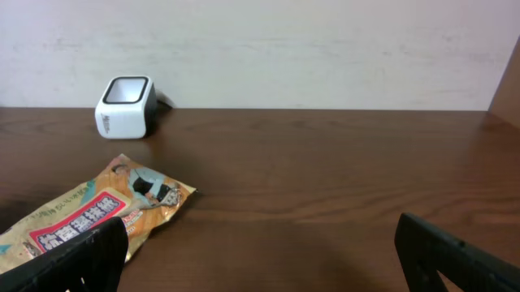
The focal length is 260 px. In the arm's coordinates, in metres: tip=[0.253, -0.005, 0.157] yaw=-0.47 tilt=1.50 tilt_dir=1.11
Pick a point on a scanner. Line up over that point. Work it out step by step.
Scanner: at (126, 105)
Going straight down, the gripper lands: below the picture
Error right in the picture ≈ -0.234 m
Error up in the picture ≈ 0.363 m
Picture right, in the arm's axes = (cos(yaw), sin(yaw)) = (cos(-0.47), sin(-0.47)) = (0.892, -0.453)
Picture up, in the arm's axes = (-sin(yaw), cos(yaw)) = (0.453, 0.892)
Move = error right · picture right + error up · picture up = -0.234 · (0.892, -0.453) + 0.363 · (0.453, 0.892) = (-0.044, 0.430) m
Target = tip + move = (0.253, -0.005) + (-0.044, 0.430) = (0.209, 0.425) m
Distance to move = √((-0.044)² + 0.430²) = 0.432 m
Lined up before moving (within 0.02 m)? 0.432 ≥ 0.02, so no
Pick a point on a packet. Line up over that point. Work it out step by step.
Packet: at (89, 215)
Going straight down, the gripper lands: below the picture
Error right in the picture ≈ -0.181 m
Error up in the picture ≈ 0.138 m
Picture right, in the arm's axes = (cos(yaw), sin(yaw)) = (cos(-0.47), sin(-0.47)) = (0.892, -0.453)
Picture up, in the arm's axes = (-sin(yaw), cos(yaw)) = (0.453, 0.892)
Move = error right · picture right + error up · picture up = -0.181 · (0.892, -0.453) + 0.138 · (0.453, 0.892) = (-0.099, 0.205) m
Target = tip + move = (0.253, -0.005) + (-0.099, 0.205) = (0.154, 0.200) m
Distance to move = √((-0.099)² + 0.205²) = 0.228 m
Lined up before moving (within 0.02 m)? 0.228 ≥ 0.02, so no
